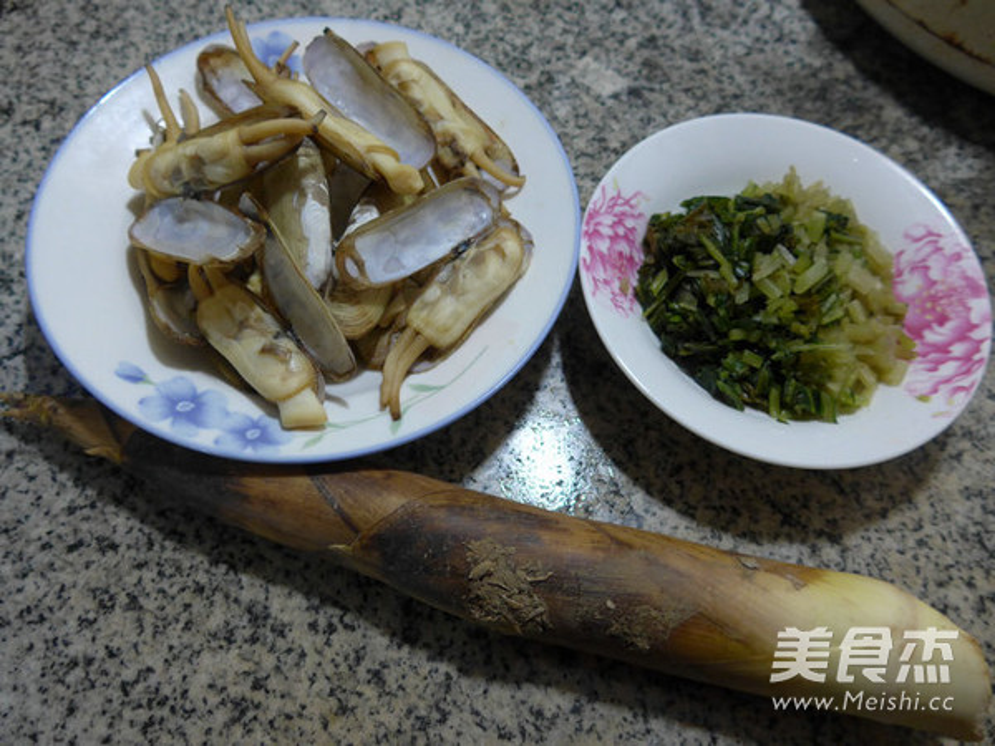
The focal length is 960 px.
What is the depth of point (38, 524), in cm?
35.6
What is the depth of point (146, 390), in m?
0.330
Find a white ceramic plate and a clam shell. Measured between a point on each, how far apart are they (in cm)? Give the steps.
White ceramic plate: pixel (181, 377), depth ≈ 33.9 cm
Clam shell: pixel (417, 234), depth ≈ 35.1 cm
Gap in the image plane ≈ 9.8 cm
Depth gap = 35.1 − 33.9 = 1.2 cm
Distance = √(gap in the image plane² + depth gap²) = √(9.8² + 1.2²) = 9.9 cm
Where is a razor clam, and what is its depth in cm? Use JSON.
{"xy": [455, 302], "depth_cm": 34.4}
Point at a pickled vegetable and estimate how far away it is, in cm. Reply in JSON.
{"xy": [776, 299], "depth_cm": 36.7}
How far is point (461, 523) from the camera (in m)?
0.325
